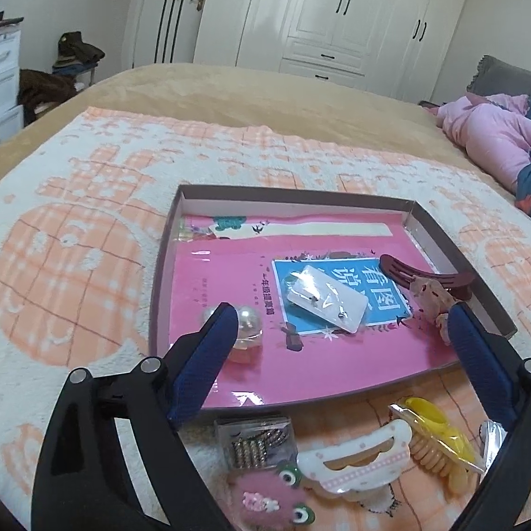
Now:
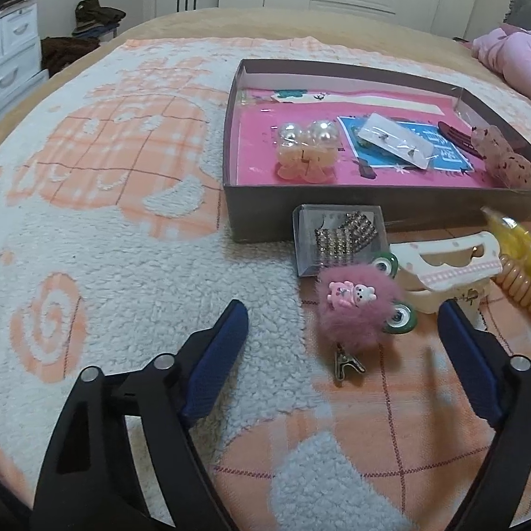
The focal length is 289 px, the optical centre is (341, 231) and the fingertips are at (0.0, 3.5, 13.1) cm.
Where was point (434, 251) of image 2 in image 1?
[338, 456]
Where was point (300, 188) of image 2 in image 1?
[215, 409]
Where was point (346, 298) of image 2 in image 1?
[256, 507]
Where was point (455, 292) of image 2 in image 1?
[354, 490]
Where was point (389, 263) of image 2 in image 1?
[294, 475]
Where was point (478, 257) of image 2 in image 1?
[385, 452]
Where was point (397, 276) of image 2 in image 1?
[301, 483]
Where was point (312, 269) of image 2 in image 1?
[229, 476]
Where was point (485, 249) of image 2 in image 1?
[395, 441]
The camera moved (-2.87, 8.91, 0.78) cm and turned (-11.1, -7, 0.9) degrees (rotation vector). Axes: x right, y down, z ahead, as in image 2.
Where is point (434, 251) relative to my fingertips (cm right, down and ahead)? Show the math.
Match in image 1: (338, 456)
Lens distortion: too large to triangulate
Depth ≈ 13.6 cm
Right of the camera ≈ 4.6 cm
Down from the camera ≈ 1.0 cm
Offset = (right, down, depth) - fingertips = (4.6, 1.0, 13.6) - (0.0, 3.5, 13.1) = (4.6, -2.5, 0.5) cm
Between the fingers? no
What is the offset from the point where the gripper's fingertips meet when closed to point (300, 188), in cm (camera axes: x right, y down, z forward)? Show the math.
Match in image 1: (215, 409)
Lens distortion: too large to triangulate
Depth ≈ 13.3 cm
Right of the camera = (x - centre x) * depth / focal length = (300 - 341) * 13.3 / 289 = -1.9 cm
Down from the camera = (y - centre y) * depth / focal length = (188 - 231) * 13.3 / 289 = -2.0 cm
Offset = (right, down, depth) - fingertips = (-1.9, -2.0, 13.3) - (0.0, 3.5, 13.1) = (-1.9, -5.5, 0.2) cm
Between the fingers? no
